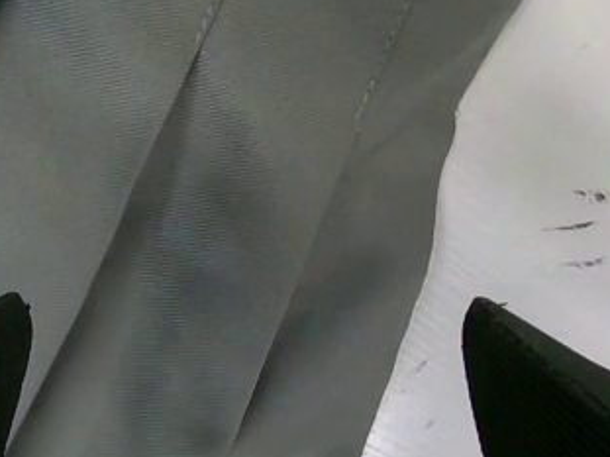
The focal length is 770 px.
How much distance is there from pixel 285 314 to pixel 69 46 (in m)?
0.104

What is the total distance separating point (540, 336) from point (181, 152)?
0.427 feet

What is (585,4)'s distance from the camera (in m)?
0.221

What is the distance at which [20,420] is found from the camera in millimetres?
245

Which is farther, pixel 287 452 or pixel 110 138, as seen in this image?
pixel 287 452

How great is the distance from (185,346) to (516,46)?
13.6 centimetres

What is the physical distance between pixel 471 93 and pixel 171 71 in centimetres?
8.7

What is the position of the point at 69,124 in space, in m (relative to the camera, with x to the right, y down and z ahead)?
(-0.066, -0.029, 0.213)

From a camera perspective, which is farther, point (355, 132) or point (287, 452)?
point (287, 452)

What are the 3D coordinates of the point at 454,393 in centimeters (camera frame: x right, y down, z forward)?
(5.0, 5.5, 26.2)

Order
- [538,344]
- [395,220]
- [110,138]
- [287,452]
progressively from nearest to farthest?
[538,344] → [110,138] → [395,220] → [287,452]

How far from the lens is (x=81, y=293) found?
9.25 inches

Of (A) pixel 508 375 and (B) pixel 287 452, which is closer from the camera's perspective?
(A) pixel 508 375

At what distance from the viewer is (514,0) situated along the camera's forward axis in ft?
0.719

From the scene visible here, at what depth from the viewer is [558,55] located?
22.6cm

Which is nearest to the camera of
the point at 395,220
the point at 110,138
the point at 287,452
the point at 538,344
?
the point at 538,344

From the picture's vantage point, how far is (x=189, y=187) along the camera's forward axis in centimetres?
22.8

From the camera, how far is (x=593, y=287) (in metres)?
0.253

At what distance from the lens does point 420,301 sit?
0.249 meters

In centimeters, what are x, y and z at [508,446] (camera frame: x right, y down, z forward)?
(3.1, 3.3, 12.0)

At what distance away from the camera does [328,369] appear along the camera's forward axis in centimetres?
25.3

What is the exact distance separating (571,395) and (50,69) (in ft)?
0.535

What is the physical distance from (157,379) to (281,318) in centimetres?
4.5
